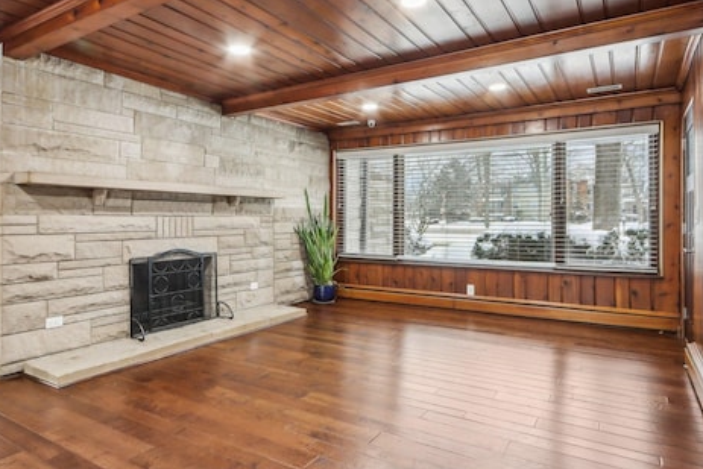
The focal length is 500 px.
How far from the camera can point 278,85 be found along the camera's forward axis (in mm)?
4559

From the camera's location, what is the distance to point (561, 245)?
220 inches

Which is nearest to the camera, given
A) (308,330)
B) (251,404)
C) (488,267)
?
(251,404)

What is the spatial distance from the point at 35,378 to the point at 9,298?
1.91 feet

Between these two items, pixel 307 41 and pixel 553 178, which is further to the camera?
pixel 553 178

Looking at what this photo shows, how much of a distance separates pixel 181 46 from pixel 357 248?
400 centimetres

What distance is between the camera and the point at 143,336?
4053 millimetres

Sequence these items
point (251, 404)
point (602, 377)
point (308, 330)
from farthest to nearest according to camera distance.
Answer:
point (308, 330) → point (602, 377) → point (251, 404)

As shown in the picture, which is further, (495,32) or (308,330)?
(308,330)

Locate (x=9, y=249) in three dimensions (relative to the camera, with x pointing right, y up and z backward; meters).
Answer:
(-2.36, -0.10, -3.28)

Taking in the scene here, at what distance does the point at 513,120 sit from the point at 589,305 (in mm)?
2151

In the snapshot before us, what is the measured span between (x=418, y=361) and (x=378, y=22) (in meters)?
2.50

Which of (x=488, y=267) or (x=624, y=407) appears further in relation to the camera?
(x=488, y=267)

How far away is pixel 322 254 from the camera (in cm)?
634

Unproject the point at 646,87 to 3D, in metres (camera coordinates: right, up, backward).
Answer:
(2.76, 1.40, -4.81)

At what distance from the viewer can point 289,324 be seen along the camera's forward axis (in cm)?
517

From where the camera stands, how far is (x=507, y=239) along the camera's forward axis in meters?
5.89

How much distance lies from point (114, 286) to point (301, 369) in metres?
1.71

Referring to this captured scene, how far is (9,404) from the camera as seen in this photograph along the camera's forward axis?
2882 millimetres

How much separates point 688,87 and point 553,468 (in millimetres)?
3556

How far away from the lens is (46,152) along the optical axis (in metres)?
3.50

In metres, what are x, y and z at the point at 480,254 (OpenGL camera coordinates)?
(1.53, -0.23, -6.05)

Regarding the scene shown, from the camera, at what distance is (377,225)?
22.2 ft
